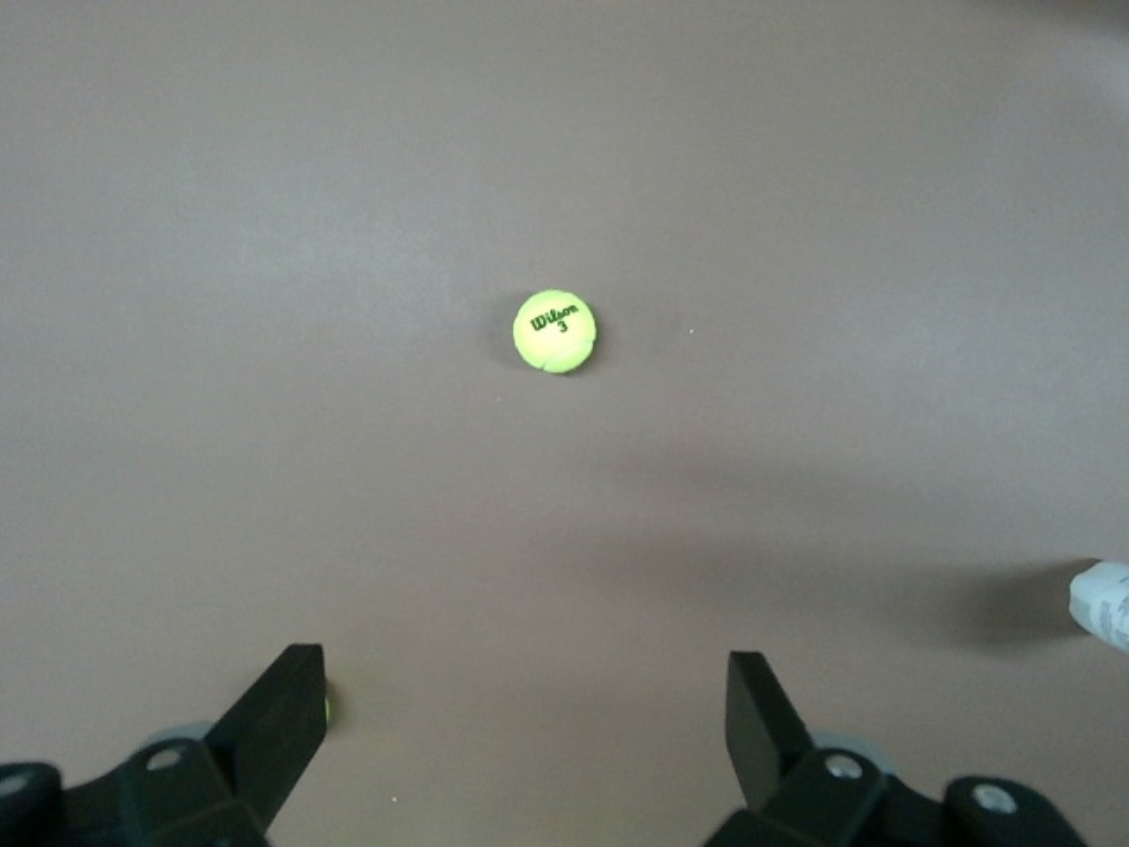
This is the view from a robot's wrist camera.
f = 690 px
### How much jaw opening does the tennis ball at column 554, row 325 require? Answer in a sentence.
The width across the tennis ball at column 554, row 325 works out to 6.8cm.

### Quick one: depth of the tennis ball at column 554, row 325? Answer in a sentence.
The distance between the lens and the tennis ball at column 554, row 325 is 55.5cm.

